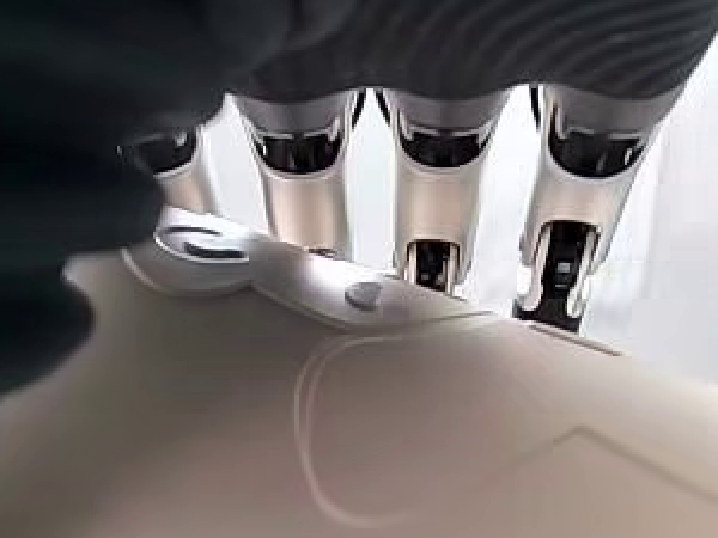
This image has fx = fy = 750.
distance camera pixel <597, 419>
4.2 inches
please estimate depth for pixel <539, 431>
4.0 inches
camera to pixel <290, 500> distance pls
3.6 inches
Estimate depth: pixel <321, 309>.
4.2 inches
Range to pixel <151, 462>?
3.6 inches
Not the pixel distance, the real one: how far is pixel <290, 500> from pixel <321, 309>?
1.1 inches
